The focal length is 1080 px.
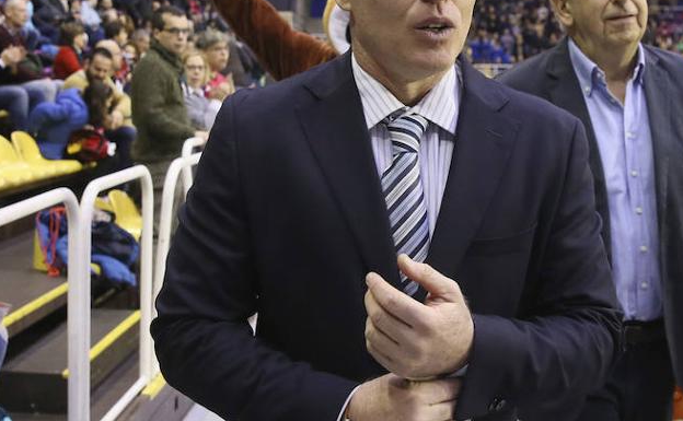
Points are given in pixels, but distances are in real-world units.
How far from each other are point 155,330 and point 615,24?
4.38ft

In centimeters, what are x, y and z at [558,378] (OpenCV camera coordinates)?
(25, 19, 128)

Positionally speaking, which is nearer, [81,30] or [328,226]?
[328,226]

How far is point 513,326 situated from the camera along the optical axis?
1241 mm

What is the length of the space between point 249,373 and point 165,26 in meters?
4.10

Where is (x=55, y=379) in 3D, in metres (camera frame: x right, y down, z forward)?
(-0.99, 0.58, 3.70)

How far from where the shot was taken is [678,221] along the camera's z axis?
224 centimetres

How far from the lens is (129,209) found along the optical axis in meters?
5.94

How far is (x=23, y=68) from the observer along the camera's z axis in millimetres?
7734

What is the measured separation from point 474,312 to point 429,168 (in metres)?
0.19

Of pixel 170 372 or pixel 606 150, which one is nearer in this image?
pixel 170 372

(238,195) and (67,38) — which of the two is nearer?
(238,195)

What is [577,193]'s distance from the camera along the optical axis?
1.41 meters

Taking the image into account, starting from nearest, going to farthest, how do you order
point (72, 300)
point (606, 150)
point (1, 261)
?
point (606, 150) → point (72, 300) → point (1, 261)

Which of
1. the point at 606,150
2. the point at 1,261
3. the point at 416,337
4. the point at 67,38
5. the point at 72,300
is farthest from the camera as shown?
the point at 67,38

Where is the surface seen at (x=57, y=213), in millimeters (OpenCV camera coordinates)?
(-1199, 14, 4499)

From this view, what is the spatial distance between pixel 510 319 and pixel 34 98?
689 centimetres

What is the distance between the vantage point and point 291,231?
1.30m

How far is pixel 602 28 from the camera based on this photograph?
89.7 inches

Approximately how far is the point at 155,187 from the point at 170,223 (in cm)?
102

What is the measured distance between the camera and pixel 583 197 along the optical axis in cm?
142

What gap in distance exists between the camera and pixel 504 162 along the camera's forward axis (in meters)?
1.33

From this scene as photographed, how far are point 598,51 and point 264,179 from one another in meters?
1.26
